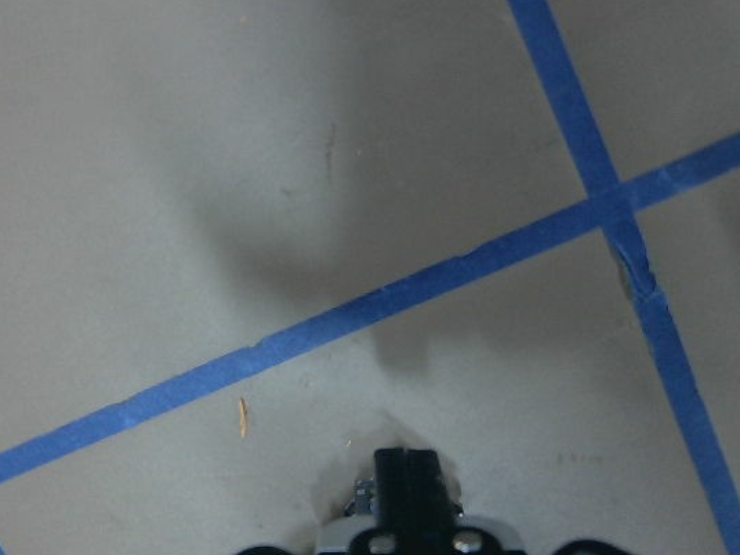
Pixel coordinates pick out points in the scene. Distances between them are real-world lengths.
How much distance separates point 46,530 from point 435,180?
18.2cm

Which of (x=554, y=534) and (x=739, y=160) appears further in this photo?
(x=554, y=534)

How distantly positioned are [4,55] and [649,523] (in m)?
0.255

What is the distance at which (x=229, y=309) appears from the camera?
0.205 meters

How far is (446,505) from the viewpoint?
131 millimetres

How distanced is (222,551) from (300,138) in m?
0.146

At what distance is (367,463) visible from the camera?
218mm

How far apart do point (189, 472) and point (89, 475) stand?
0.116 ft

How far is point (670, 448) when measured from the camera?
214 millimetres

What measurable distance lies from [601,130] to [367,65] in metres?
0.071

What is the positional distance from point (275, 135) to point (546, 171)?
82 millimetres

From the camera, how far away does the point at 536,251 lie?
19.9 cm

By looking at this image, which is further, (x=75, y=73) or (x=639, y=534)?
(x=639, y=534)

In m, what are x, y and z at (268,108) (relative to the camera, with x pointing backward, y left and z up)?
(-0.190, 0.030, 0.051)

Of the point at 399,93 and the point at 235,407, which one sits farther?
the point at 235,407

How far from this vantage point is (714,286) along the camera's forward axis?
20.0cm

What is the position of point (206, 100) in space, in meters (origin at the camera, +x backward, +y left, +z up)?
(-0.190, 0.049, 0.053)

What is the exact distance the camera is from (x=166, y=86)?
18.9 centimetres

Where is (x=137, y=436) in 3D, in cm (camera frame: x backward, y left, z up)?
(-21.6, 7.9, -5.4)

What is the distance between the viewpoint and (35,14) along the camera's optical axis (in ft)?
0.604

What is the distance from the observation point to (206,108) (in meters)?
0.190
